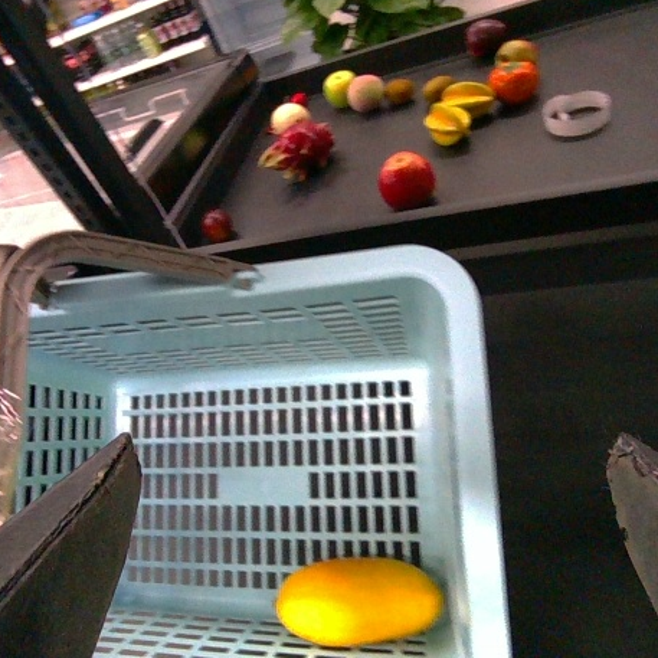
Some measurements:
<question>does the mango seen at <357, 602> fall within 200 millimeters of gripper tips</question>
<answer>no</answer>
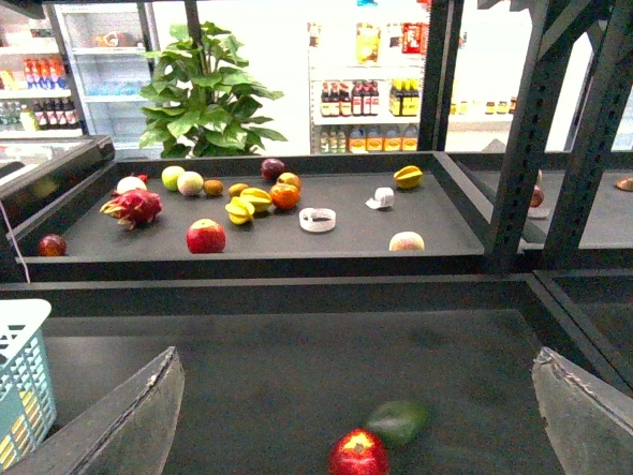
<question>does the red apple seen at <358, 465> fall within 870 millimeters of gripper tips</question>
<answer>yes</answer>
